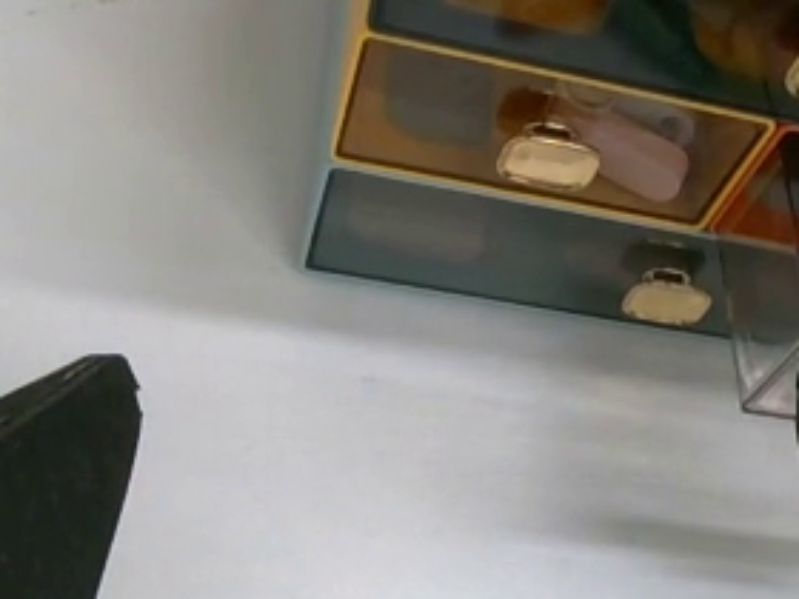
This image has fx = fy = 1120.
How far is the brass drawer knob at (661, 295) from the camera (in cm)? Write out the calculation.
Physical size ≈ 3.8 cm
Edge pixels: (630, 290), (712, 304)
Apparent size = √((712 − 630)² + (304 − 290)²) = 83 px
Depth = focal length × physical size / apparent size = 1120 × 3.8 / 83 = 51.3 cm
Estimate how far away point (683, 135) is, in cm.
43.4
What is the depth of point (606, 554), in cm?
47.2
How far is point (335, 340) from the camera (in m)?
0.493
